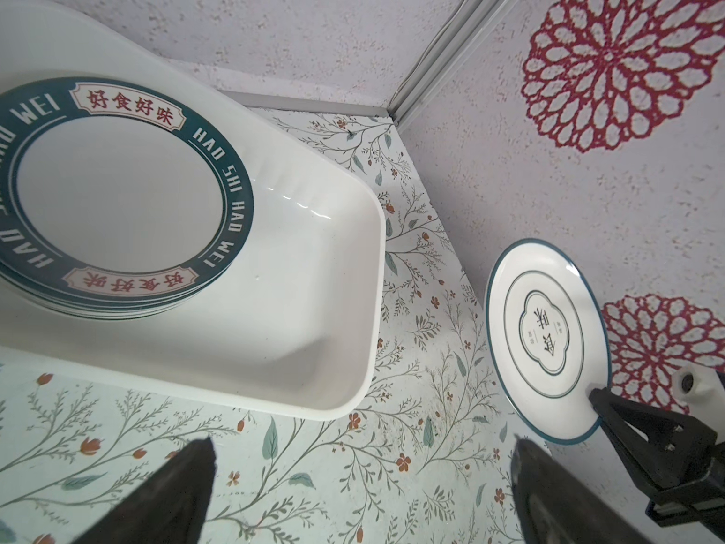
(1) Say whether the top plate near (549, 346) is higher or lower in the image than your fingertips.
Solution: Higher.
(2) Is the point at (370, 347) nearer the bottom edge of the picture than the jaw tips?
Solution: No.
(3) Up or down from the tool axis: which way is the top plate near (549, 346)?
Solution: down
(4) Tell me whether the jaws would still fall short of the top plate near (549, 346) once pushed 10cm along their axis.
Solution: Yes.
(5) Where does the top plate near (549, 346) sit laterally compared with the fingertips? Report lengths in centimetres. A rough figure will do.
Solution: right: 17
